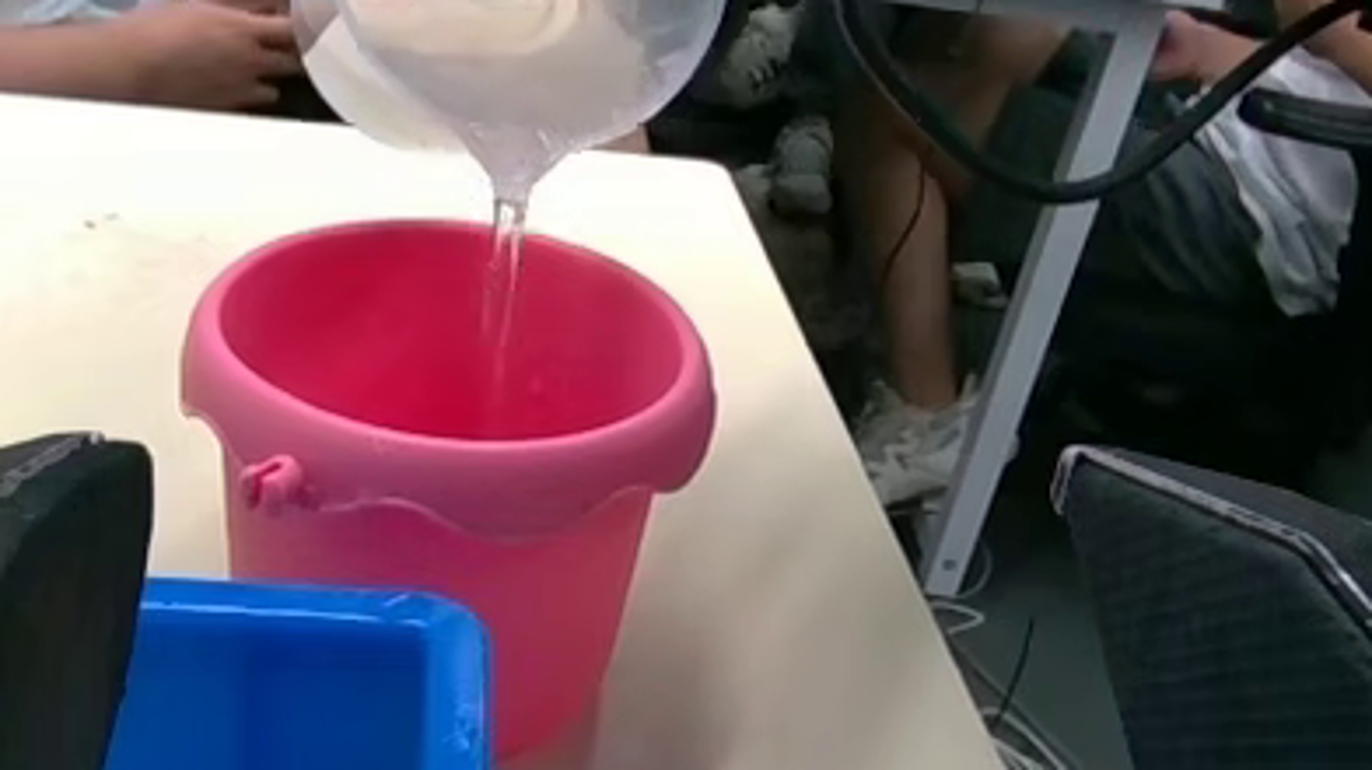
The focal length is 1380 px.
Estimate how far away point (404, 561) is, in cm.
28.2
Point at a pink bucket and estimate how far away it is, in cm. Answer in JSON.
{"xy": [337, 351], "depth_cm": 35.1}
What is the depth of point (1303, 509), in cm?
8.1
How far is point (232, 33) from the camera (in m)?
0.897
